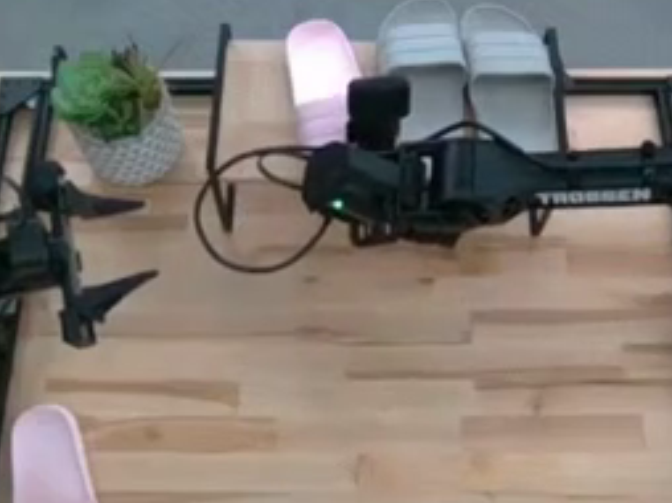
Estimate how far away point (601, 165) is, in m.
0.696
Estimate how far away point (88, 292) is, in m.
0.811
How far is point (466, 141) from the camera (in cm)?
73.1
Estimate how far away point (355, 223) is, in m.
0.891
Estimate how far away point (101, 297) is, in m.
0.819
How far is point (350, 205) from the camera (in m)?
0.744
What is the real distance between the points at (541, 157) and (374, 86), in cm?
19.1
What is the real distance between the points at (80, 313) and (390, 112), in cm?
35.7
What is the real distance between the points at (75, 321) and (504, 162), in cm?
42.5
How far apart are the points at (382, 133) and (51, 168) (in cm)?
33.1
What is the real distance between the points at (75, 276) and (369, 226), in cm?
30.3
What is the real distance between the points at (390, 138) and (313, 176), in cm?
13.8
